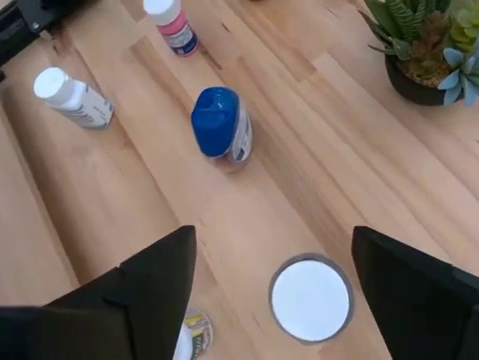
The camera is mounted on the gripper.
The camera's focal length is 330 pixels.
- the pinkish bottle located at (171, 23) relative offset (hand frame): left by 9.8 cm, up by 9.7 cm and forward by 31.9 cm
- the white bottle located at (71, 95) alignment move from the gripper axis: left by 21.1 cm and up by 2.0 cm
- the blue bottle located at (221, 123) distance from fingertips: 19.5 cm
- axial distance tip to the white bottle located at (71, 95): 28.4 cm
